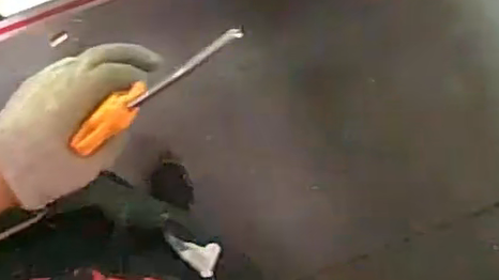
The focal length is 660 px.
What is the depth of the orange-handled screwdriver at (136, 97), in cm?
43.1
